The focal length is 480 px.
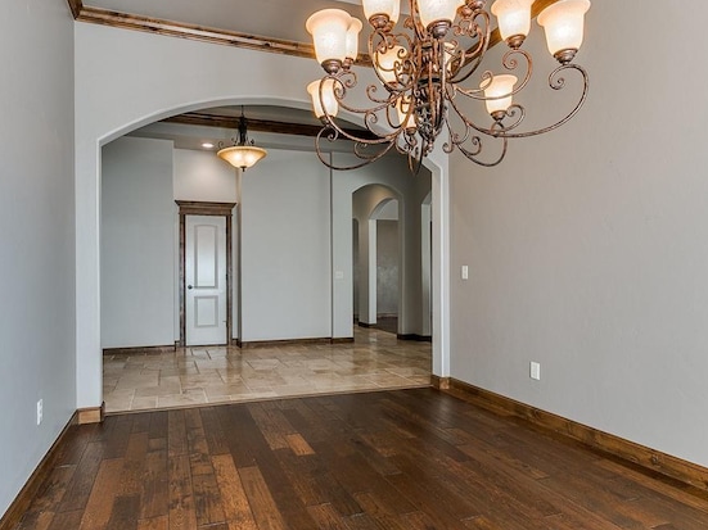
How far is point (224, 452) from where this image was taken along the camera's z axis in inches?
118

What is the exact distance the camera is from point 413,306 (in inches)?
328

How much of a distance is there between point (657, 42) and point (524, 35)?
0.96 metres

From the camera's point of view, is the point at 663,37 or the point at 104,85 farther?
the point at 104,85

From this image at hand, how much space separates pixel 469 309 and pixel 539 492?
6.96ft

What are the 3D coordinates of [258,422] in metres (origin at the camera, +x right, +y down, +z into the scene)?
(-0.71, 1.18, 3.59)

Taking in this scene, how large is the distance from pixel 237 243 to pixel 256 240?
1.42 feet

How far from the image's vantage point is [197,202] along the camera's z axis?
747cm

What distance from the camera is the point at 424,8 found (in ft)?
6.59

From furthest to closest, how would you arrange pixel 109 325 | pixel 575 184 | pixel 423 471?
pixel 109 325 > pixel 575 184 > pixel 423 471

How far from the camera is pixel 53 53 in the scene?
9.69 ft

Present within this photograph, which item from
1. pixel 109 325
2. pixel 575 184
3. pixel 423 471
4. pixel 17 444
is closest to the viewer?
pixel 17 444

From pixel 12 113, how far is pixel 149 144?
5.01 m

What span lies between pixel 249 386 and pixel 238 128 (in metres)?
3.42

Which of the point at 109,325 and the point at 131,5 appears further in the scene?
the point at 109,325

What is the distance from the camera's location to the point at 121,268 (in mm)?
6700

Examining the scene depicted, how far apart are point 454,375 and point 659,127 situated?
274cm

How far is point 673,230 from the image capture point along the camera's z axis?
8.83ft

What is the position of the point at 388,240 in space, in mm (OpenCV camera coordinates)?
(950, -675, 13537)

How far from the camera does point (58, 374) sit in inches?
118

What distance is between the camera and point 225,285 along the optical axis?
7.74 meters

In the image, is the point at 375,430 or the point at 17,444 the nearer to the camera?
the point at 17,444

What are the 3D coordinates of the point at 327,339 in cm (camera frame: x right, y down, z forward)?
(-45, 121, 785)
